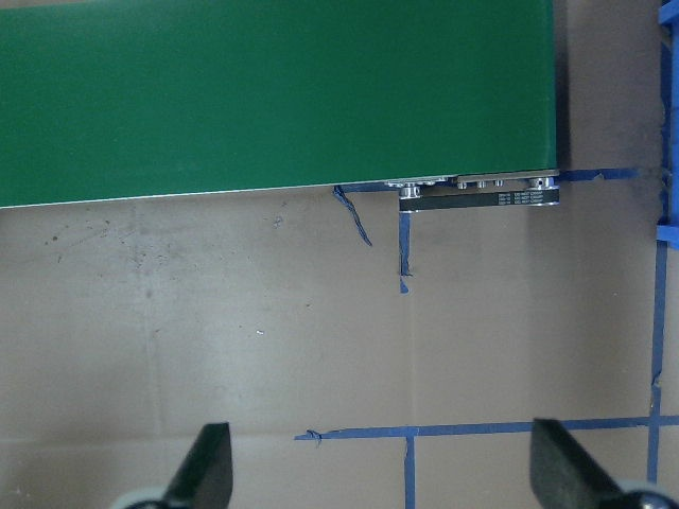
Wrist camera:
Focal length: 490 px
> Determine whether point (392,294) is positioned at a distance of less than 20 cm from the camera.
Nope.
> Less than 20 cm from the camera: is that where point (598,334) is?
Nope.
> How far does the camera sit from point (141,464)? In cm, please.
49.2 cm.
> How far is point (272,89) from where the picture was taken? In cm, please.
37.8 cm.
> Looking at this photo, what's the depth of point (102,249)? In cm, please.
46.6 cm.
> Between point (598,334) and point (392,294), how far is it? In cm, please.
20.0 cm.
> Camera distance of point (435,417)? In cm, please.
48.0 cm.
